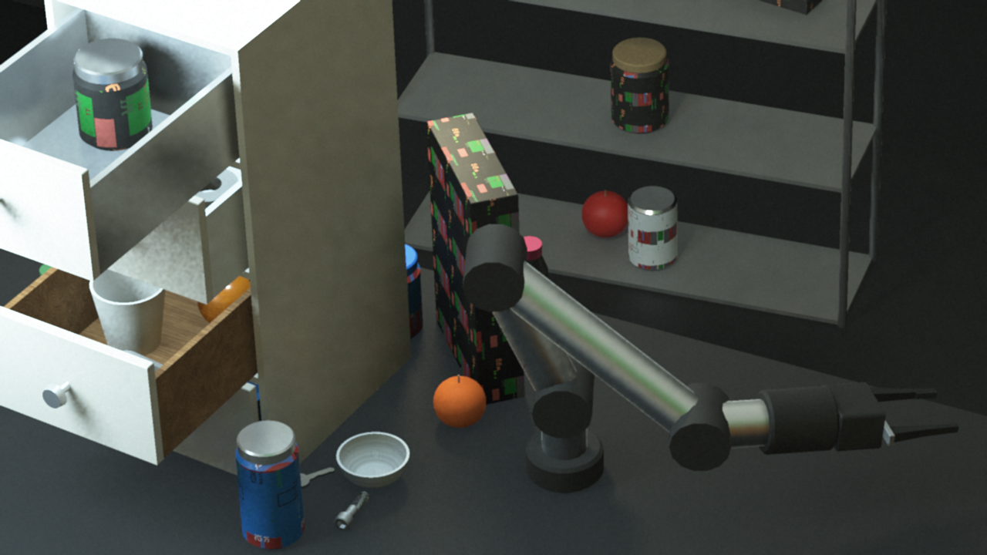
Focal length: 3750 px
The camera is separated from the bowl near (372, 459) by 4.21 meters.
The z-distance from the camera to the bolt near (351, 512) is 4.13 meters.
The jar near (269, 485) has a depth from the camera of 4.04 meters.
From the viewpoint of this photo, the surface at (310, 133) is 4.03 meters away.
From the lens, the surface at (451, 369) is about 4.36 meters away.
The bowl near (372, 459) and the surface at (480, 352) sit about 0.17 meters from each other.
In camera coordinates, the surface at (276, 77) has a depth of 3.93 meters.
